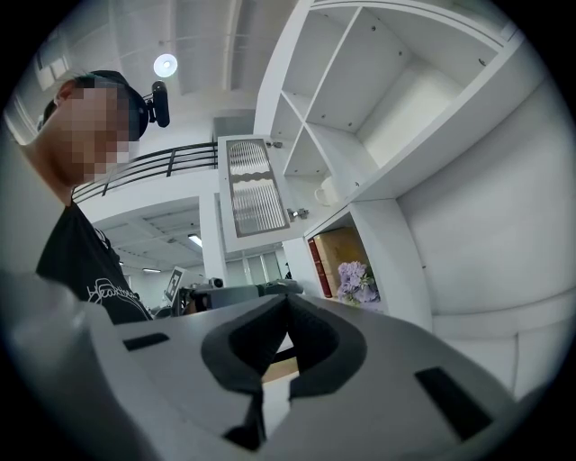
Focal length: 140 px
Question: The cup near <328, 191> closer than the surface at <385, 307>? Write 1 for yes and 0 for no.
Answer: 0

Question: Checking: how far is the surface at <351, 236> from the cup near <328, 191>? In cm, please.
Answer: Best guess: 20.8 cm.

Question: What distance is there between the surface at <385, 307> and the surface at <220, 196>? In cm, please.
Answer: I get 63.8 cm.

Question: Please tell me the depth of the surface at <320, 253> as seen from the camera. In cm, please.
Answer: It's roughly 45.3 cm from the lens.

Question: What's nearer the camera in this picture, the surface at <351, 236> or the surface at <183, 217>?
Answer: The surface at <351, 236> is in front.

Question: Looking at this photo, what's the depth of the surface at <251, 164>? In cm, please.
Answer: About 61.3 cm.

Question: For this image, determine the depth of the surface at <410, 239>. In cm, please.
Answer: About 32.8 cm.

